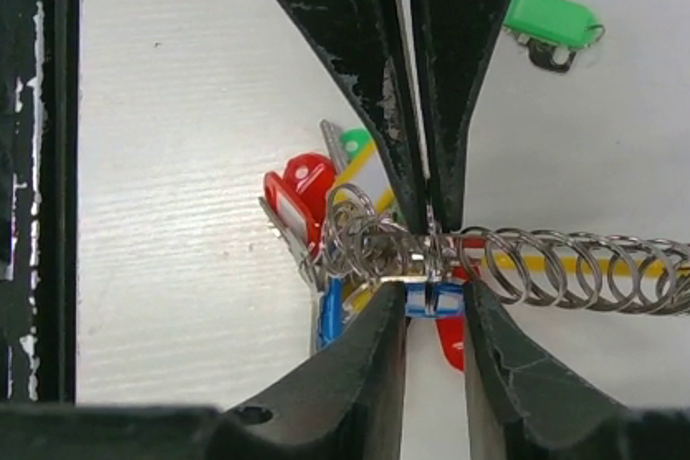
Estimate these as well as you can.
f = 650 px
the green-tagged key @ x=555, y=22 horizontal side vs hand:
Right.
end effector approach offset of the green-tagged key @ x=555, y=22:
164 millimetres.
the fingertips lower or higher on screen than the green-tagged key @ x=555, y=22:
Lower.
